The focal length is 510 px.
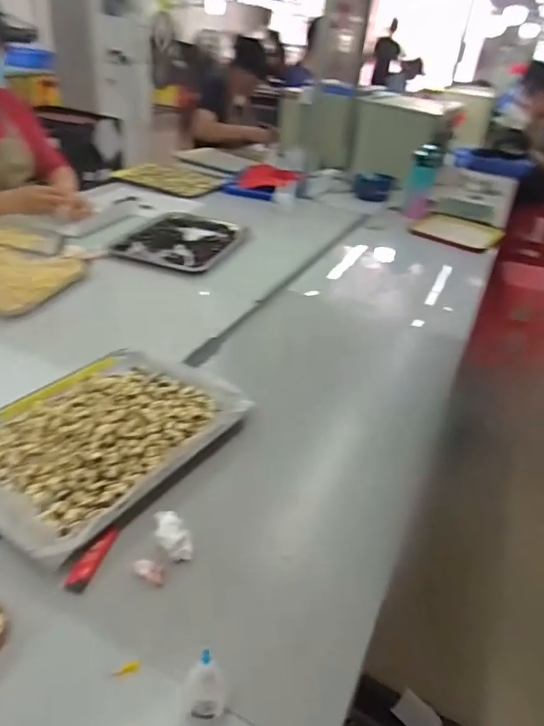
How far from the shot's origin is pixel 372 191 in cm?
189.0

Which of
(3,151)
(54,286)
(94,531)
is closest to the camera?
(94,531)

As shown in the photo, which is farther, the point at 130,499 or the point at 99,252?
the point at 99,252

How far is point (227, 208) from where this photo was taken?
5.215 feet

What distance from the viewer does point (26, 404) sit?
2.333 ft

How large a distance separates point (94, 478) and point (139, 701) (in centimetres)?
25.0

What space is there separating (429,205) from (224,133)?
942mm

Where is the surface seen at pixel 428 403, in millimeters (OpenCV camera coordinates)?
(460, 119, 1497)

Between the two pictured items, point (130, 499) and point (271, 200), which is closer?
point (130, 499)

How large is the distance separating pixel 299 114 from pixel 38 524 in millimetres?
1816

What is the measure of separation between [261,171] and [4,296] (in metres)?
1.078

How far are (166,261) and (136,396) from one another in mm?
523

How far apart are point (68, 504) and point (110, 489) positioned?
0.157 feet

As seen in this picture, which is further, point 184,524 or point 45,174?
point 45,174

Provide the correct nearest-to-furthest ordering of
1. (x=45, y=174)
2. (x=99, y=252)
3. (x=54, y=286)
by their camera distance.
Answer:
(x=54, y=286) → (x=99, y=252) → (x=45, y=174)

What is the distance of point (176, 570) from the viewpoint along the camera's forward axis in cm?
53.4

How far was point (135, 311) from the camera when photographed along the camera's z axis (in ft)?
3.479

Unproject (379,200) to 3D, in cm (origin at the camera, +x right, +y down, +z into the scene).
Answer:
(39.6, -60.1, 188.3)

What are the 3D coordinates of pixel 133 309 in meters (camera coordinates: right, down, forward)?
(-0.289, -0.112, 1.062)

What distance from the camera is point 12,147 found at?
1.374 meters

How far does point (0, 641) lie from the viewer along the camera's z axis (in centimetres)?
44.9

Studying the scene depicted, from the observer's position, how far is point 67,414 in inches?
27.16

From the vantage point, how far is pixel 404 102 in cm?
214.2
